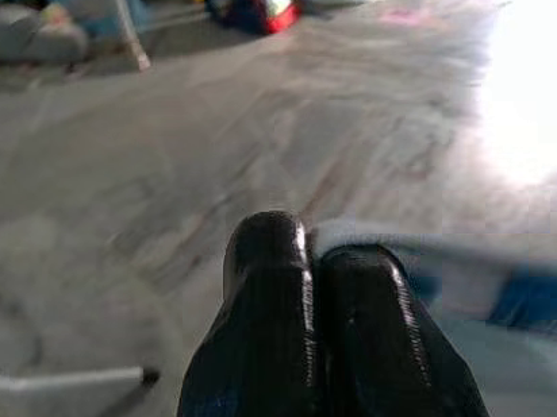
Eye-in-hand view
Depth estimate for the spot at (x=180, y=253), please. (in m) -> I'd estimate 1.092 meters.
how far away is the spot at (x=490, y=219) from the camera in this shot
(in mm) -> Maybe 1197 millimeters.
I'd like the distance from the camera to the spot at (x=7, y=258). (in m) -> The spot at (x=7, y=258) sits about 1.068 meters away.
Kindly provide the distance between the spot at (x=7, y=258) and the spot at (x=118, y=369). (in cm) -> About 35.6 centimeters.
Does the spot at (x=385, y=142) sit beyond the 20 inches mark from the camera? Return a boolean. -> true
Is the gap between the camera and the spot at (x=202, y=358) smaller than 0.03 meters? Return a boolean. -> false
